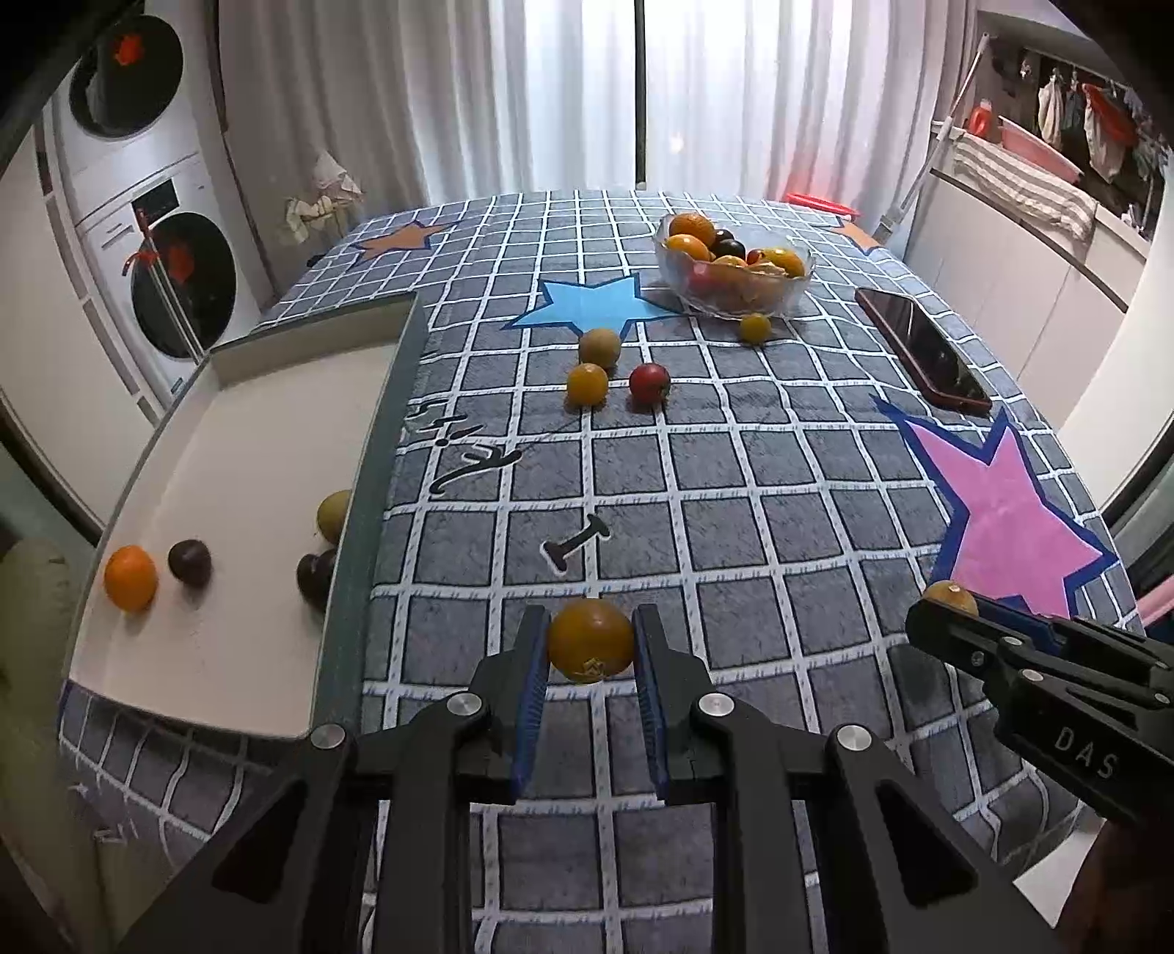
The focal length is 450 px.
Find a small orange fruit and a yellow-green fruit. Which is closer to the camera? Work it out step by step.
Small orange fruit: pixel (588, 637), depth ≈ 10.7 cm
Yellow-green fruit: pixel (332, 511), depth ≈ 17.5 cm
Comparison: 10.7 < 17.5
Closer to the camera: small orange fruit
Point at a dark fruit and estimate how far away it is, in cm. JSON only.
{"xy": [727, 246], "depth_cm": 30.3}
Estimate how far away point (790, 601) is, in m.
0.171
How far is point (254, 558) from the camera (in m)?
0.184
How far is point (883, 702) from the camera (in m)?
0.140
